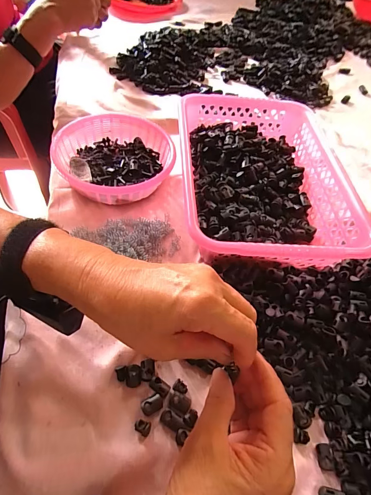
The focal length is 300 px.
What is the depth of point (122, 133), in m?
0.42
